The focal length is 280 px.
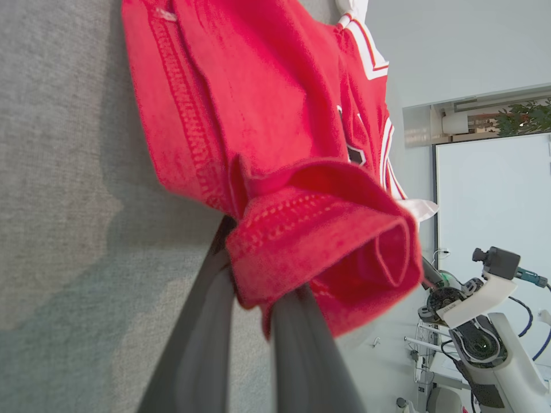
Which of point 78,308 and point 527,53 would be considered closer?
point 78,308

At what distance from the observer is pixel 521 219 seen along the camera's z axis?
3.285m

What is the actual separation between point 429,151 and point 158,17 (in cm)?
414.7

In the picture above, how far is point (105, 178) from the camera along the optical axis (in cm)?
9.4

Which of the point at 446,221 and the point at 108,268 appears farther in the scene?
the point at 446,221

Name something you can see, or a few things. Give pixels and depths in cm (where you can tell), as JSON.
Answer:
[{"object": "white board", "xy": [514, 201], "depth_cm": 333.4}, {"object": "bunched red hem", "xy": [324, 241]}, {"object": "potted plant", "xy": [532, 114], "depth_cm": 357.6}]

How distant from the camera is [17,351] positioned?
0.075 metres

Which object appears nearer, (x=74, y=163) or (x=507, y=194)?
(x=74, y=163)

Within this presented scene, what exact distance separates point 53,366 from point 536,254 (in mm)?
4210

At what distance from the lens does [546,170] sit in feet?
10.428

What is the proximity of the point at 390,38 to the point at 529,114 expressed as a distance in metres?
3.941

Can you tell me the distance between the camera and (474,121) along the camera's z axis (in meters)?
3.978

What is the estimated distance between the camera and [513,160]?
3378 millimetres

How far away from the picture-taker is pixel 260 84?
148 mm

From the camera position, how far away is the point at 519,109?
3706 millimetres

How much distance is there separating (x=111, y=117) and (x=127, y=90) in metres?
0.014

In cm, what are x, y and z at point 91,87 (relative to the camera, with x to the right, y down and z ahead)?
(-6.4, -4.2, 8.8)

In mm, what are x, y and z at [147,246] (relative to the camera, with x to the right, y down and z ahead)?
(-52, 17, 110)
